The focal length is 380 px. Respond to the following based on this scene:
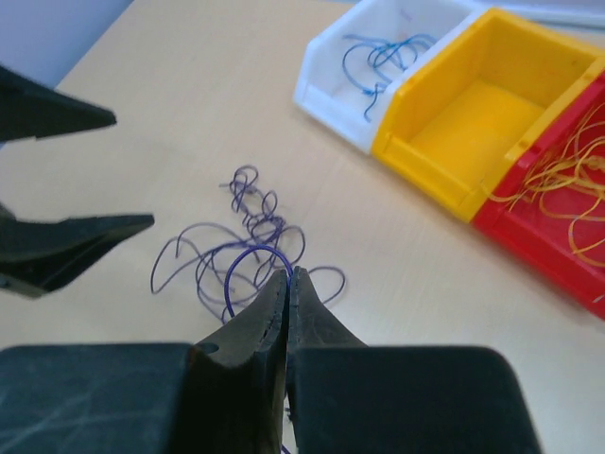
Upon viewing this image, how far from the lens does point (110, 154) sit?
0.51 m

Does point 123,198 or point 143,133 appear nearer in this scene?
point 123,198

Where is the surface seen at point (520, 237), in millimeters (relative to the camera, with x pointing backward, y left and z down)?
(-300, -175, 7)

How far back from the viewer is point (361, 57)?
0.45m

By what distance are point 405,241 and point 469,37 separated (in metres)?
0.20

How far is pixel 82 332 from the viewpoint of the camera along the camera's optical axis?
1.300 ft

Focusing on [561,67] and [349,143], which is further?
[349,143]

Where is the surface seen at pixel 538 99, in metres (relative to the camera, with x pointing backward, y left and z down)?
(-0.381, -0.241, -0.134)

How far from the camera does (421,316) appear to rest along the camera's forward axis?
330 millimetres

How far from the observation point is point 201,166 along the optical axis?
45.9 cm

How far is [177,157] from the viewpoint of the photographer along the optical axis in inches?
18.71

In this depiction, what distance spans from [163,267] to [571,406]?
39.1 cm

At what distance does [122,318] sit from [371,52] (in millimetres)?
421

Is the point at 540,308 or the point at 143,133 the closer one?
the point at 540,308

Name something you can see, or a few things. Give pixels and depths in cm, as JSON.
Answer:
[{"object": "red bin", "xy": [538, 251], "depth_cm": 29.4}]

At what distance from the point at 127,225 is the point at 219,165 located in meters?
0.23

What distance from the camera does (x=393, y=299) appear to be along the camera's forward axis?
0.34 m

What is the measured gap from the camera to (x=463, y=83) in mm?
402
